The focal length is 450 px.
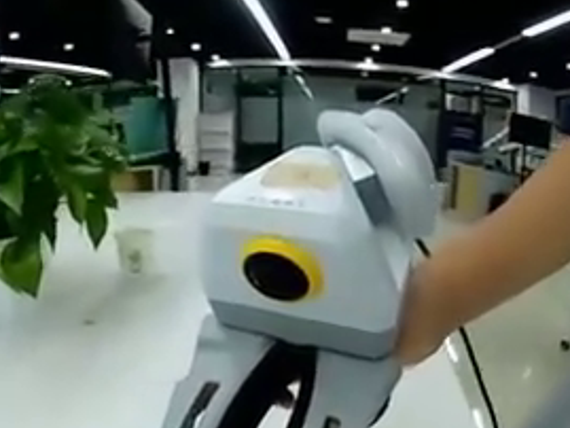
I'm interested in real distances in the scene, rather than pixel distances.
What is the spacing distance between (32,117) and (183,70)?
18.622 ft

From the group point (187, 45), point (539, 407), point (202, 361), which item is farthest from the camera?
point (187, 45)

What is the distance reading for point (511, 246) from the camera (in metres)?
0.223

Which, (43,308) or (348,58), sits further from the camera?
(348,58)

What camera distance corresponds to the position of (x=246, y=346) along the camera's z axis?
176 mm

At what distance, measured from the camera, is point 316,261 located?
0.137m

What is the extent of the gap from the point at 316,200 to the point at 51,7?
4834mm

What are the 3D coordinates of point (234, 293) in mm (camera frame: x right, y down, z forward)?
(-19, 29, 163)

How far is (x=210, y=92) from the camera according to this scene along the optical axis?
19.235 feet

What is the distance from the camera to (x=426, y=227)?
0.521 ft

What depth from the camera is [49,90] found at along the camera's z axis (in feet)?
1.755

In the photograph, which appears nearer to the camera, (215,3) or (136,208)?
(136,208)

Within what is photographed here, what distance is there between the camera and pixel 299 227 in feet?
0.444

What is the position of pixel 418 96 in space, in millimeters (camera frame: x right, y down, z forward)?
(1852, -1634, 5786)

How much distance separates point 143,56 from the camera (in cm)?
186.8

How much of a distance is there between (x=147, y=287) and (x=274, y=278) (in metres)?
0.608

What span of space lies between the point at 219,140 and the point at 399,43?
2.812 metres

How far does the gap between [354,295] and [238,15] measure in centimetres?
550.6

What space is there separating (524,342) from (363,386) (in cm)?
264.4

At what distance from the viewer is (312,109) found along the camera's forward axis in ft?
19.271

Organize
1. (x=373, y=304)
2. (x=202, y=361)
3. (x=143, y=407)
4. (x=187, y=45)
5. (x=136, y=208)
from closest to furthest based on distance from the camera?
(x=373, y=304), (x=202, y=361), (x=143, y=407), (x=136, y=208), (x=187, y=45)

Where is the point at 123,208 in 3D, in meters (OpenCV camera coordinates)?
(-0.522, -0.027, 1.399)

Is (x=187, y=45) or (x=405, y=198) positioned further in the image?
(x=187, y=45)
